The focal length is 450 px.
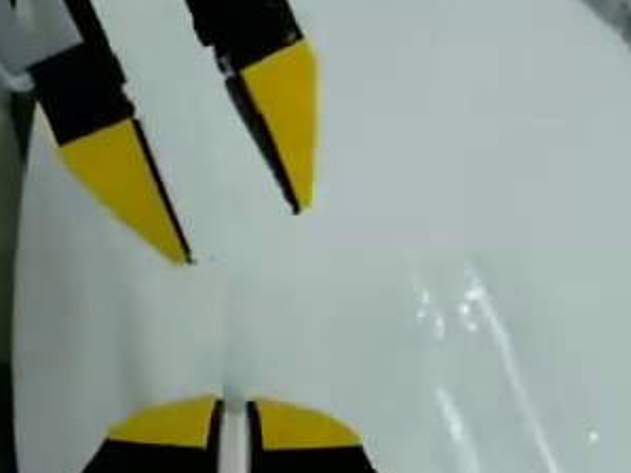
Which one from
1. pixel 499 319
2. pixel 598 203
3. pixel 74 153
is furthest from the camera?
pixel 598 203

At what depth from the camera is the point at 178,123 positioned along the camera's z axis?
268 mm

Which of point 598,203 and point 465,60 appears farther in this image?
point 465,60

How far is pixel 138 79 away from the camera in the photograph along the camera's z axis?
0.914 feet

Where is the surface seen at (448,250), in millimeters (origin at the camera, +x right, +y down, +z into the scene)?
(86, 11, 280)

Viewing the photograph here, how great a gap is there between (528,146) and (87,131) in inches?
15.27

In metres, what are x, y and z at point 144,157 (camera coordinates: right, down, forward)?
(-0.045, -0.021, 0.111)

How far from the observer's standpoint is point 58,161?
224mm

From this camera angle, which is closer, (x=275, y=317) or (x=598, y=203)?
(x=275, y=317)

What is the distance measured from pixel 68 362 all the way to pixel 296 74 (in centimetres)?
15.7

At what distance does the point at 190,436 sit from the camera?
8.5 cm

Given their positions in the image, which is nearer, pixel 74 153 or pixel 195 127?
pixel 74 153

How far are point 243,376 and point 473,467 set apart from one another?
13.3 centimetres

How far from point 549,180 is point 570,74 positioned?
11.70 inches

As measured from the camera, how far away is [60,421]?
0.158m

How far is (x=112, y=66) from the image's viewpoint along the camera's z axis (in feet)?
0.335

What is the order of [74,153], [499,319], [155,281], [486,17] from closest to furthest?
[74,153] → [155,281] → [499,319] → [486,17]

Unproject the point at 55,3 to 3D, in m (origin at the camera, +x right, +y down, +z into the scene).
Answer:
(-0.063, -0.058, 0.086)

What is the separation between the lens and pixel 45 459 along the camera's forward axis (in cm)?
14.6

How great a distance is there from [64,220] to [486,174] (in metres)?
0.301

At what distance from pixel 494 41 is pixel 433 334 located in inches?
17.00

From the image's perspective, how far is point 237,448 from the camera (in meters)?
0.176

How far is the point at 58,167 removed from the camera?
0.221 m
